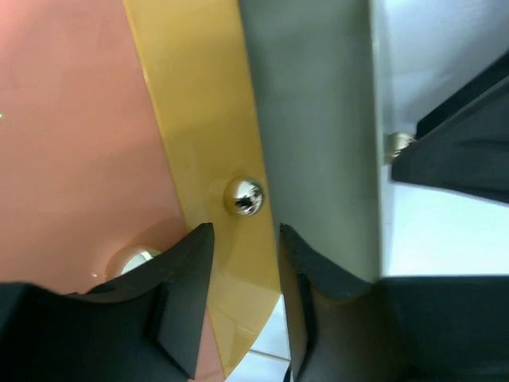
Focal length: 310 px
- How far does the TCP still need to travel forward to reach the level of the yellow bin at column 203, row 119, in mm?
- roughly 43 millimetres
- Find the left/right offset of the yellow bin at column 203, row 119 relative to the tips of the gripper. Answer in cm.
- left: 1.9 centimetres
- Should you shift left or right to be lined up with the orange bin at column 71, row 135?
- left
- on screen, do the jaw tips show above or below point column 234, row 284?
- above
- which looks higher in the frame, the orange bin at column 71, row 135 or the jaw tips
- the orange bin at column 71, row 135
